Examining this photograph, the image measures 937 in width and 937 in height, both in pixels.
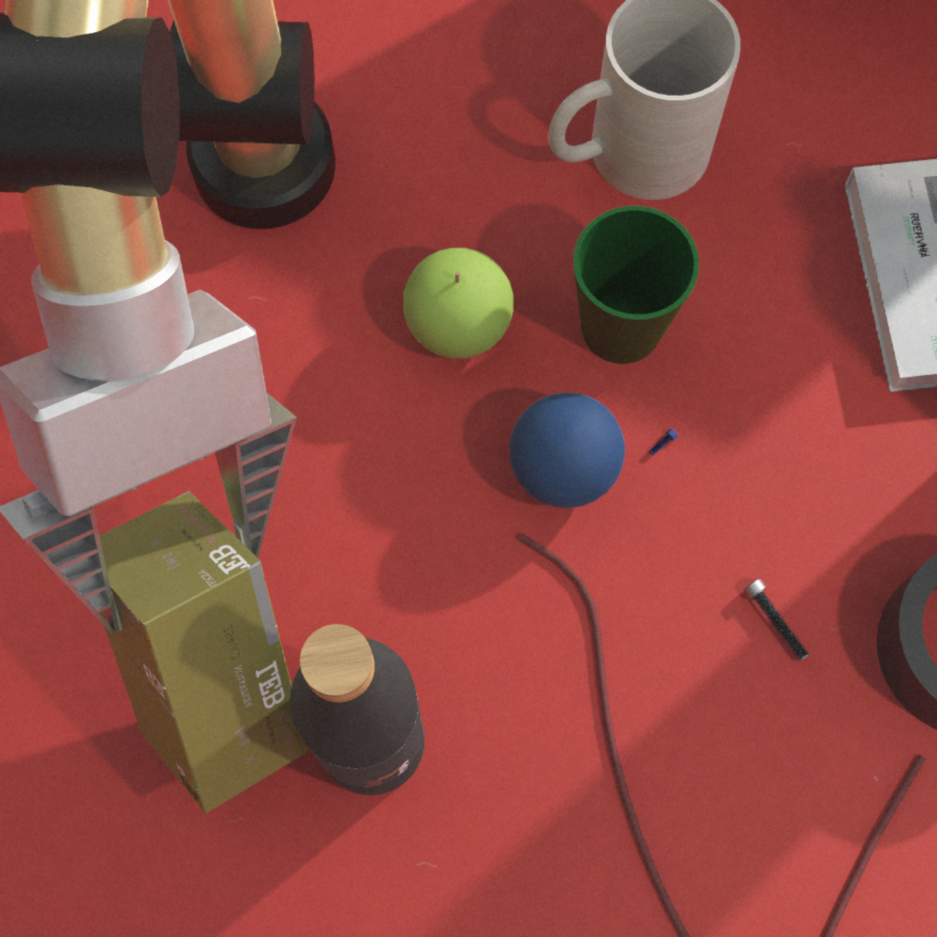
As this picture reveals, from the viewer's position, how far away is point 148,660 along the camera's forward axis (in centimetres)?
71.4

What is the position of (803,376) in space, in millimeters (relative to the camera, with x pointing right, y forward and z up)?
(204, 914, 56)

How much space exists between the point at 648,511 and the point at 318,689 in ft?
1.055

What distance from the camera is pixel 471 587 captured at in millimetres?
872

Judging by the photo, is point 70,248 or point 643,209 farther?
point 643,209

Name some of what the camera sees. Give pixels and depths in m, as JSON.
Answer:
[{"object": "cup", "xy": [632, 280], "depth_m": 0.915}, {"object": "bolt", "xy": [774, 617], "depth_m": 0.857}]

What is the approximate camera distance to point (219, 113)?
33.18 inches

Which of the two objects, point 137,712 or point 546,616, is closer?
point 137,712

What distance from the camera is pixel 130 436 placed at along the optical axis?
0.650 meters

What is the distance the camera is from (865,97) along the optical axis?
976mm

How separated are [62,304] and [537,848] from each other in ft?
1.325

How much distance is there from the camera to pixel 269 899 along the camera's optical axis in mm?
817

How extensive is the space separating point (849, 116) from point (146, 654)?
0.572m

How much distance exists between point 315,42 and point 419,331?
24.0cm

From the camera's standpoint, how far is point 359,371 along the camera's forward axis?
916 mm

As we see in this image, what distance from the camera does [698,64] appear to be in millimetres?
922

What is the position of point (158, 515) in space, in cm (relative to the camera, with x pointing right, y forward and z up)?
(-15.5, 74.9, -2.4)

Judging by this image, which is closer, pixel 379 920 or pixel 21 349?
pixel 379 920
